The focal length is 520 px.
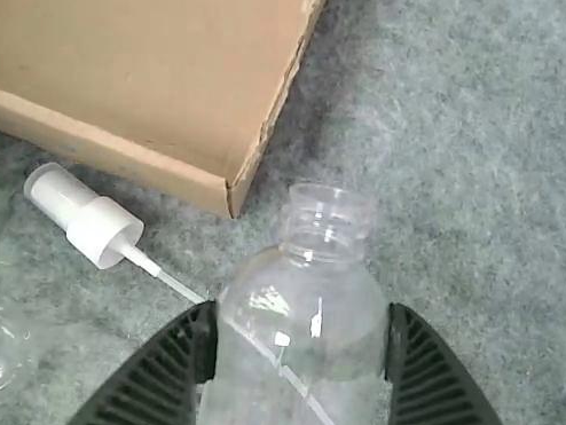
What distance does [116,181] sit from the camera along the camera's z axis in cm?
20.9

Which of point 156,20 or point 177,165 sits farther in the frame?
point 156,20

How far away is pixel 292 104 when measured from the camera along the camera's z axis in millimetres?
217

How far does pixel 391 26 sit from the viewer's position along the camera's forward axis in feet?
0.74

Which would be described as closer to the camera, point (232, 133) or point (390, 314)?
point (390, 314)

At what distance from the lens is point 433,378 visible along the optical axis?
4.03 inches

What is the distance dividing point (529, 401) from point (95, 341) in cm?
16.9

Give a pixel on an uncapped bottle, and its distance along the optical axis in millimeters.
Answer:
(324, 226), 131 millimeters

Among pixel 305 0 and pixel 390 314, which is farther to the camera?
pixel 305 0

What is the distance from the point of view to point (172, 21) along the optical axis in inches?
8.80

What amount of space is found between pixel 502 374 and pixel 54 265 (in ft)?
0.59

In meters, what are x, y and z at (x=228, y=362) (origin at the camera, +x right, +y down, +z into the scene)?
(-0.013, 0.037, 0.126)

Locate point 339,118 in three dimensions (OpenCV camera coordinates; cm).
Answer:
(2.4, -3.9, 21.6)

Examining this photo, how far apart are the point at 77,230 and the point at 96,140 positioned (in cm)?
4.9

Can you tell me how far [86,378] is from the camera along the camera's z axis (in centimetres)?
19.3

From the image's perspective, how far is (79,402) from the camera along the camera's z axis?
191mm

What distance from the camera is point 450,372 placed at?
0.10 m

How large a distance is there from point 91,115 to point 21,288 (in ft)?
0.24
